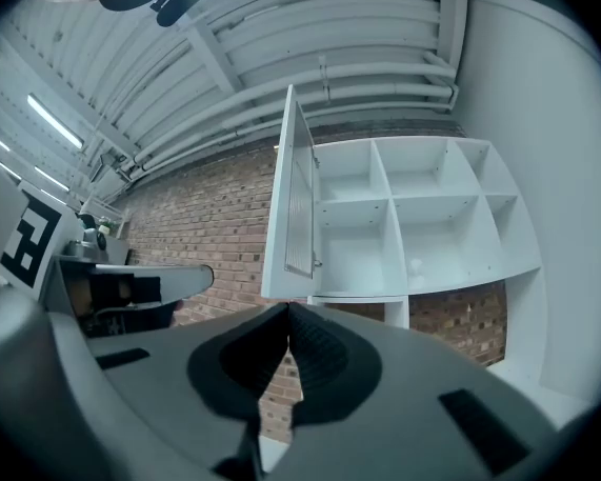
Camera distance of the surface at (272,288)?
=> Approx. 21.8 centimeters.
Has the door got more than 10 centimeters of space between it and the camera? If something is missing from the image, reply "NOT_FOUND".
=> Yes.
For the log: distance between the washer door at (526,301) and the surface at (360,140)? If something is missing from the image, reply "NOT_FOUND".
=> NOT_FOUND
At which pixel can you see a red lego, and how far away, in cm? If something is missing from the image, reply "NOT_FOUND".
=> NOT_FOUND
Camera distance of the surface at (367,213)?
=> Approx. 60.5 centimeters.
